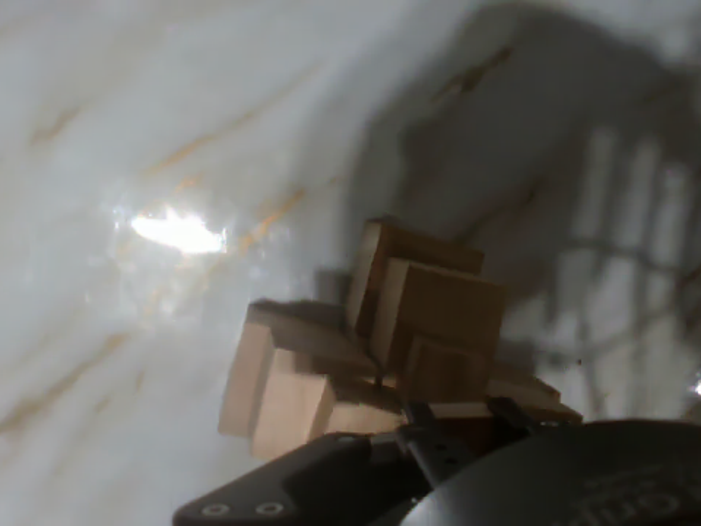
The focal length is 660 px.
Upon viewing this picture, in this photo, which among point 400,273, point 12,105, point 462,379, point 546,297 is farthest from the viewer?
point 546,297

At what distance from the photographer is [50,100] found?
370 mm

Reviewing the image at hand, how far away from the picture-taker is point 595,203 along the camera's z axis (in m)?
0.418

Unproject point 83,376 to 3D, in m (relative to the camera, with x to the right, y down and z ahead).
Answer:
(-0.155, 0.066, 0.385)

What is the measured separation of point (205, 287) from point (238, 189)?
0.201ft

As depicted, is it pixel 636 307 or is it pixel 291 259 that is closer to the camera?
pixel 291 259

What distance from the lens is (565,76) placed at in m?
0.409

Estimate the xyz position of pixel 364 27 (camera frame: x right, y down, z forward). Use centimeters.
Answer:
(0.8, -13.9, 39.0)

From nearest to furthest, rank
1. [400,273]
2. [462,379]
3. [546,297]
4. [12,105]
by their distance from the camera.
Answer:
[462,379]
[400,273]
[12,105]
[546,297]

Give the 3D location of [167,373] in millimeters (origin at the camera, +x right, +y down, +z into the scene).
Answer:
(-109, 65, 391)

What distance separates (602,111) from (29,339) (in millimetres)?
369

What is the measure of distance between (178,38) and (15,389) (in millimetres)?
222

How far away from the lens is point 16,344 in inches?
14.90

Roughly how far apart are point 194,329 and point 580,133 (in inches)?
10.43

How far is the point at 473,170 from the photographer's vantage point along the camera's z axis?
40.6 cm

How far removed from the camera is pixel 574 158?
1.359 ft

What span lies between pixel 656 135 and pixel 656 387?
0.163 meters

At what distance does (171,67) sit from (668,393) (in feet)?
1.222

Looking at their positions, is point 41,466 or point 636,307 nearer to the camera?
point 41,466

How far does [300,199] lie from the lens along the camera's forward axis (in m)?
0.393

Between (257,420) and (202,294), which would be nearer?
(257,420)

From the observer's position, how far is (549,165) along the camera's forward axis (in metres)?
0.413

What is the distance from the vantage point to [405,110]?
39.7cm
